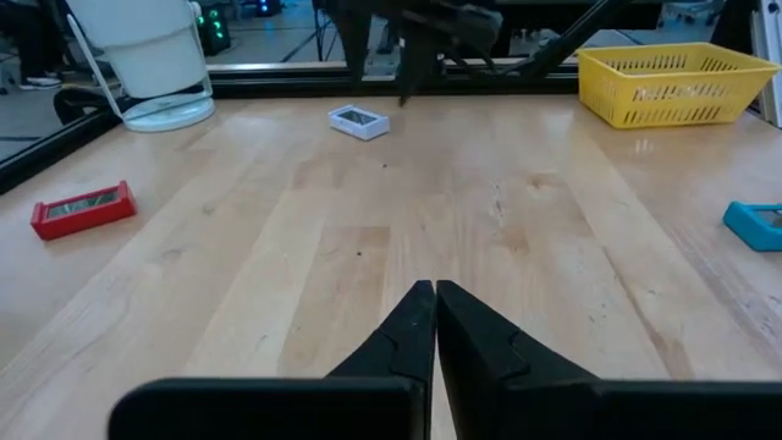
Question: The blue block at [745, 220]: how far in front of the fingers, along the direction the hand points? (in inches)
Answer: 5.6in.

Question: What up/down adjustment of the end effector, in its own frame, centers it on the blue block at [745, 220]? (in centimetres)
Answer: 2.8cm down.

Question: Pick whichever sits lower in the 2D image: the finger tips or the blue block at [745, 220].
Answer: The finger tips.

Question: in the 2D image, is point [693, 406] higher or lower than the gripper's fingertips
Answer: Lower.

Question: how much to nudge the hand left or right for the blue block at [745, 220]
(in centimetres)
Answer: 21.5cm right.

